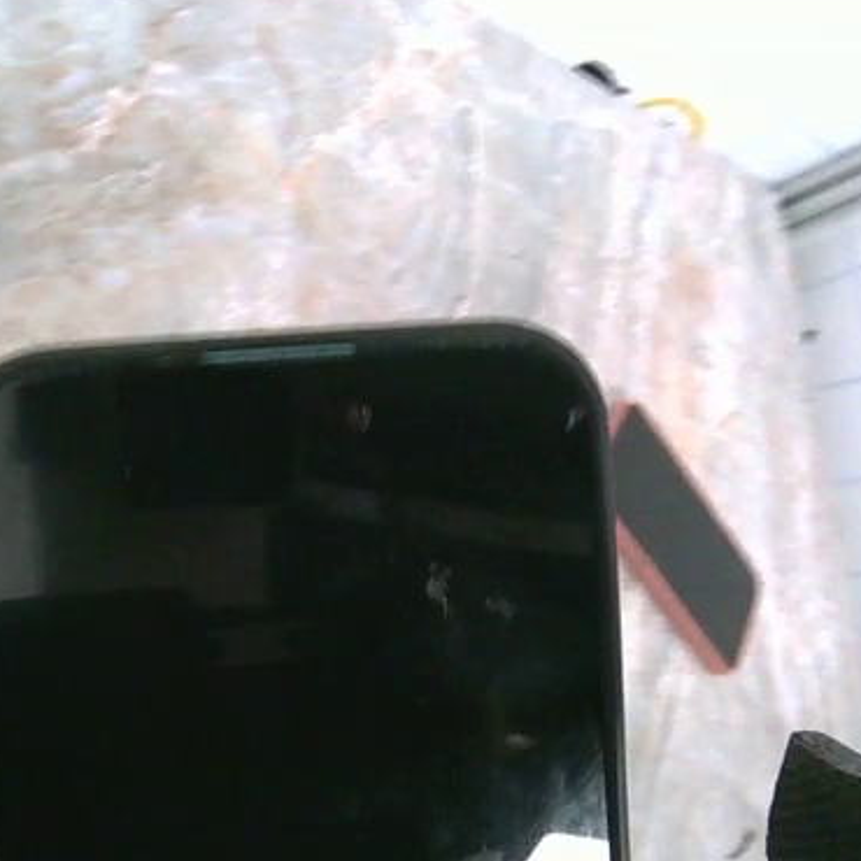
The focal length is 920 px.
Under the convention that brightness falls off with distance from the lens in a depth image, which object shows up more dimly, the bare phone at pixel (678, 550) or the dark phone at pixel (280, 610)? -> the bare phone
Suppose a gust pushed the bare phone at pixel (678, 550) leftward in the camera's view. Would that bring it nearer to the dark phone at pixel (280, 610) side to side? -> yes
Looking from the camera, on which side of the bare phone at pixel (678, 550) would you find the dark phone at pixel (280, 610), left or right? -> left
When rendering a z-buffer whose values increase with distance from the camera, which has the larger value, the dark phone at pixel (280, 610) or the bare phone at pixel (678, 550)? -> the bare phone
